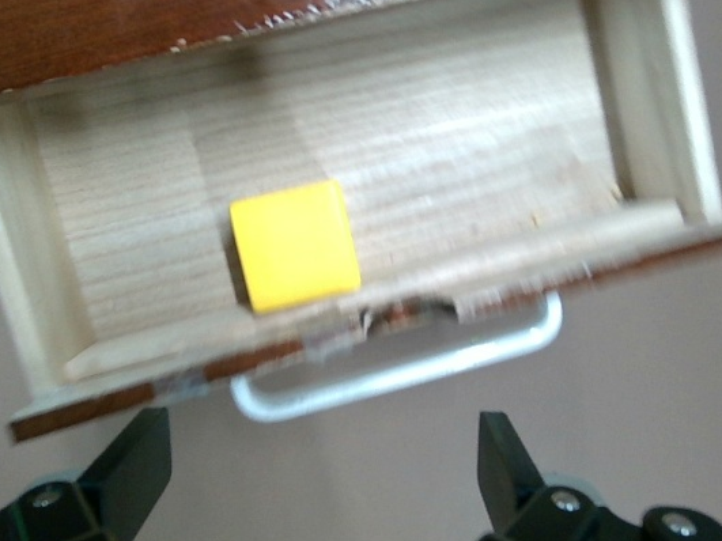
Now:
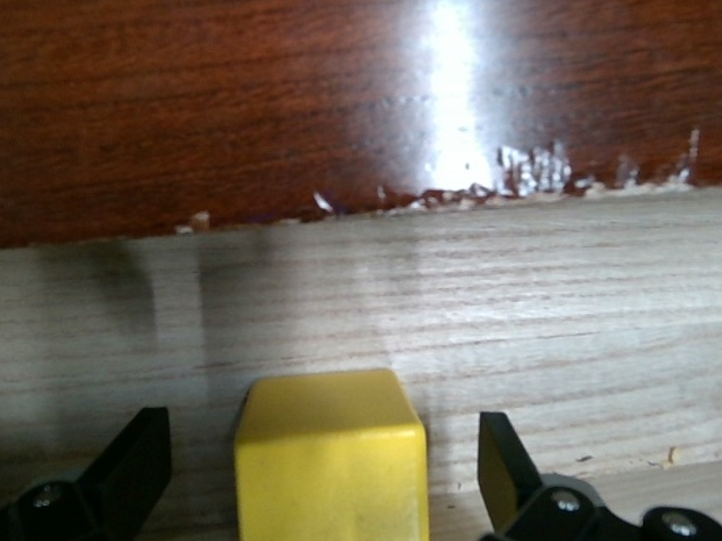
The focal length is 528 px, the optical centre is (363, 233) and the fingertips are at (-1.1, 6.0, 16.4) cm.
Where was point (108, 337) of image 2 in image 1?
[143, 191]
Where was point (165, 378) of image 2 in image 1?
[184, 212]
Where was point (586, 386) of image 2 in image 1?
[465, 177]
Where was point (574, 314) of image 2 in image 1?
[447, 129]
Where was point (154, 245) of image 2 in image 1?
[162, 125]
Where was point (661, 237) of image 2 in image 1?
[495, 67]
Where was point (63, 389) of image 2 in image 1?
[120, 229]
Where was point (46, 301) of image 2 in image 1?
[100, 173]
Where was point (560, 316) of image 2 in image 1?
[437, 131]
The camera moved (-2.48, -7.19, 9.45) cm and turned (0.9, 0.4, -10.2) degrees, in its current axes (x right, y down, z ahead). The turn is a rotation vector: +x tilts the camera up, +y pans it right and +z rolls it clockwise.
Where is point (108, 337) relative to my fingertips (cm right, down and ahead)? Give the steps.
Same point in image 1: (143, 191)
Lens distortion: small
Corrected for the turn = (143, 191) rotated by (-0.9, -0.4, 10.2) degrees = (149, 161)
Parallax in y = 161 - 337 = -176 px
Pixels from centre = 161 - 233 = -72 px
Depth = (focal length * move down - pixels from centre * move ahead) / parallax = (528 * (-7.19) - (-72) * 9.45) / (-176) = (-3796.32 - (-680.4)) / (-176) = -3115.92 / (-176) = 17.7 cm
Right of the camera = (x - centre x) * depth / focal length = (108 - 363) * 17.7 / 528 = -8.5 cm
Down from the camera = (y - centre y) * depth / focal length = (337 - 233) * 17.7 / 528 = 3.5 cm
From the fingertips = (right, down, depth) - fingertips = (-8.5, 3.5, 17.7) - (-1.1, 6.0, 16.4) = (-7.4, -2.5, 1.3) cm
If I closed now, would that point be between the fingertips? no
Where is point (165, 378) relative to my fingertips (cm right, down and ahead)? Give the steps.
Same point in image 1: (184, 212)
Lens distortion: small
Corrected for the turn = (184, 212) rotated by (-0.9, -0.4, 10.2) degrees = (186, 188)
Parallax in y = 188 - 378 = -190 px
Pixels from centre = 188 - 233 = -45 px
Depth = (focal length * move down - pixels from centre * move ahead) / parallax = (528 * (-7.19) - (-45) * 9.45) / (-190) = (-3796.32 - (-425.25)) / (-190) = -3371.07 / (-190) = 17.7 cm
Right of the camera = (x - centre x) * depth / focal length = (165 - 363) * 17.7 / 528 = -6.6 cm
Down from the camera = (y - centre y) * depth / focal length = (378 - 233) * 17.7 / 528 = 4.9 cm
From the fingertips = (right, down, depth) - fingertips = (-6.6, 4.9, 17.7) - (-1.1, 6.0, 16.4) = (-5.5, -1.1, 1.3) cm
If I closed now, would that point be between the fingertips? no
